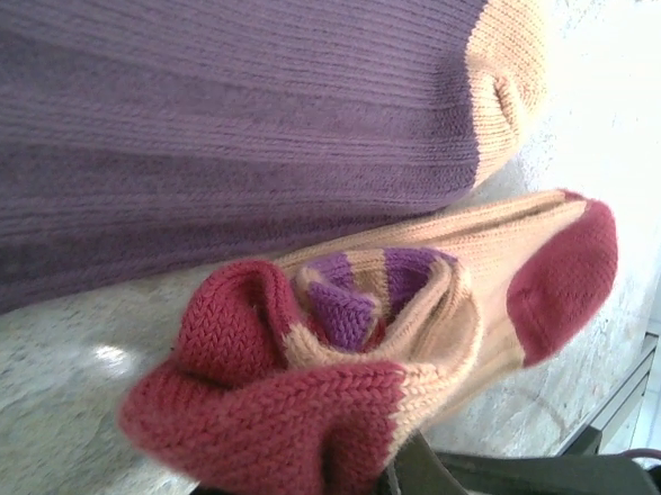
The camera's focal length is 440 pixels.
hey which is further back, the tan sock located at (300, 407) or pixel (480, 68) Pixel (480, 68)
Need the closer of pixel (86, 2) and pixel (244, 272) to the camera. Pixel (86, 2)
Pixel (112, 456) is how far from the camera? 83 mm
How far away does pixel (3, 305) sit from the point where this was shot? 61 mm
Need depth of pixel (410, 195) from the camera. 109 mm
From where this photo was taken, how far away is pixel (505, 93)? 110 mm
